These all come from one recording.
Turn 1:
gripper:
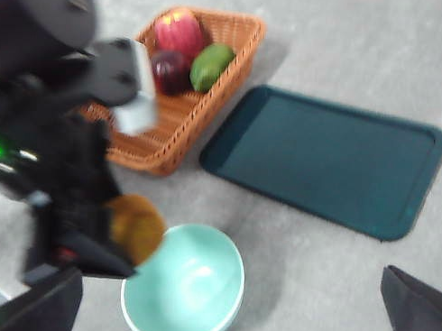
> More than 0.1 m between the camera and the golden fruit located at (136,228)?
yes
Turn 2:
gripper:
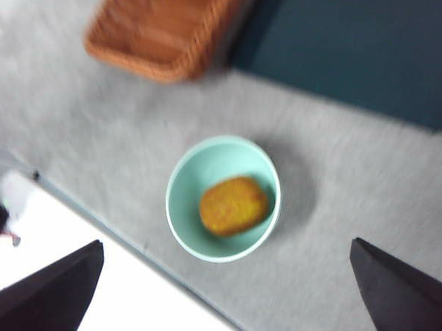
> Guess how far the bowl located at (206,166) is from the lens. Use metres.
0.361
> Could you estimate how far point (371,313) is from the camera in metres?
0.107
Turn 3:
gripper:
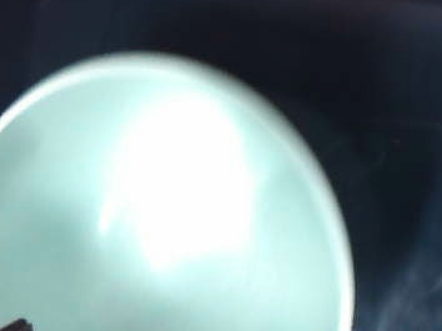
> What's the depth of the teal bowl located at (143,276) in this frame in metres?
0.211
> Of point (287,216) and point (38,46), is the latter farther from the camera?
yes
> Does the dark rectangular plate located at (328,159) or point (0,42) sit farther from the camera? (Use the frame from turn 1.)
dark rectangular plate located at (328,159)
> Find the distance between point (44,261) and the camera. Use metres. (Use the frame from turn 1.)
0.250
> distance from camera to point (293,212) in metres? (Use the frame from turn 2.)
0.341
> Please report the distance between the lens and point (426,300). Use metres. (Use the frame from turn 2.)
0.080
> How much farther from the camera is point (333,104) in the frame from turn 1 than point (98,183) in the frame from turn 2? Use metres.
0.072
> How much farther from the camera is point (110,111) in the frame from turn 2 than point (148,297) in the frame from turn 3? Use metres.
0.274
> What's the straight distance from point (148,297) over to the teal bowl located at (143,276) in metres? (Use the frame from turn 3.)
0.008
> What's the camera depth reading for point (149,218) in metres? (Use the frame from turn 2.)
0.410
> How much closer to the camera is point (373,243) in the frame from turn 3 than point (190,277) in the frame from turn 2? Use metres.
0.182
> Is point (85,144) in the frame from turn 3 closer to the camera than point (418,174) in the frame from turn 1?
yes
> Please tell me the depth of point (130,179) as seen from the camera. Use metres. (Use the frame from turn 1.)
0.541
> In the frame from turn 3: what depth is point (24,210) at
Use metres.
0.177
